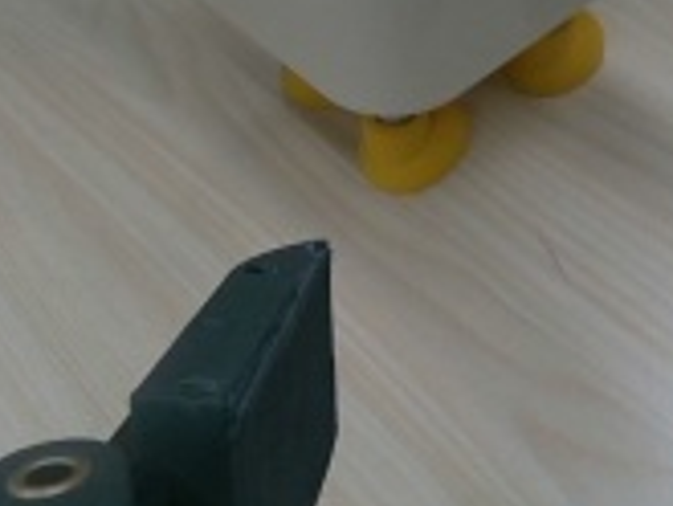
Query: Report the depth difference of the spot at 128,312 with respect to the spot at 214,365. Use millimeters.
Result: 238 mm.
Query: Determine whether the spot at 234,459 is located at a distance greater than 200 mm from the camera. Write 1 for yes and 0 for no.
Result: 0
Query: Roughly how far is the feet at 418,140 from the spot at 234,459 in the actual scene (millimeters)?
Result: 257 mm.
